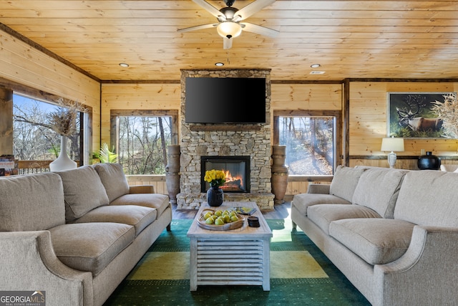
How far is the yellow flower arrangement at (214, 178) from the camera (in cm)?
290.8
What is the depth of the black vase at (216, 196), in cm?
298.2
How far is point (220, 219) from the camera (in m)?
2.104
